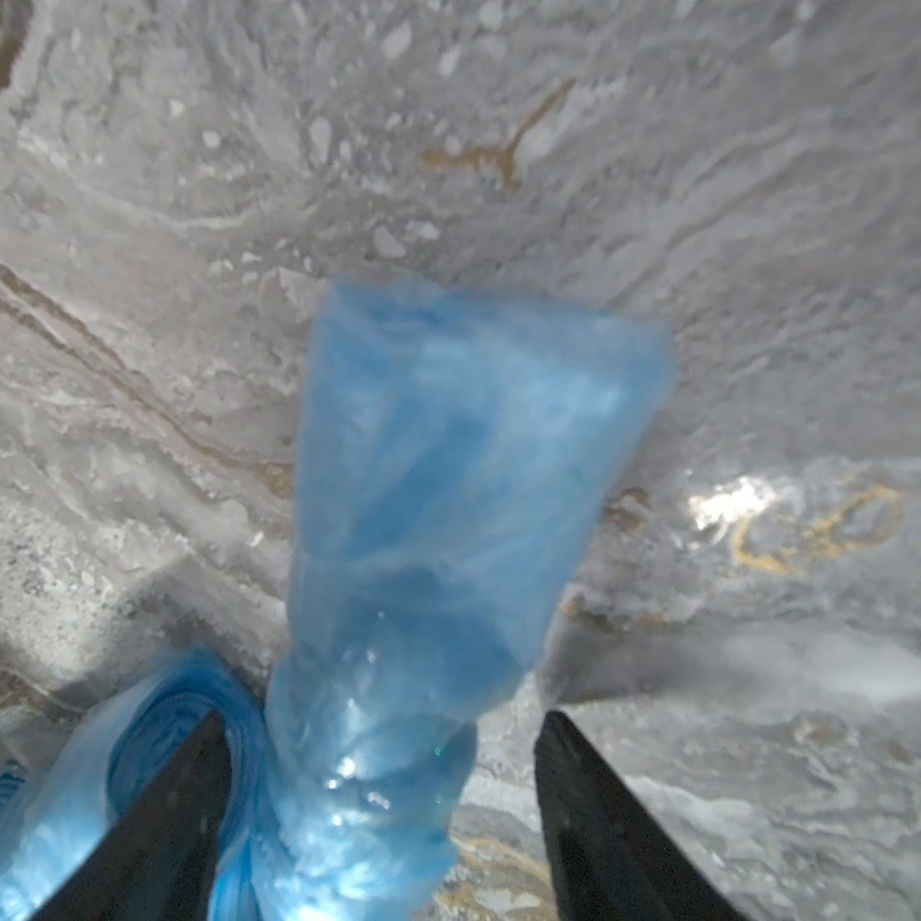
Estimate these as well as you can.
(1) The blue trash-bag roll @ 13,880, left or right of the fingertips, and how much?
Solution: left by 8.2 centimetres
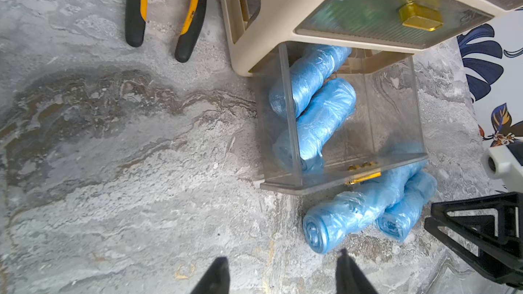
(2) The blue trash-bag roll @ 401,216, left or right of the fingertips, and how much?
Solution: right by 13.5 centimetres
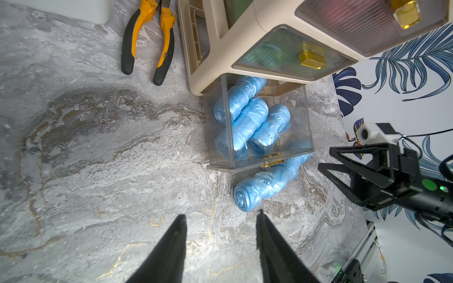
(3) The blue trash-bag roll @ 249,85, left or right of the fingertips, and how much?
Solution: right by 3.9 centimetres
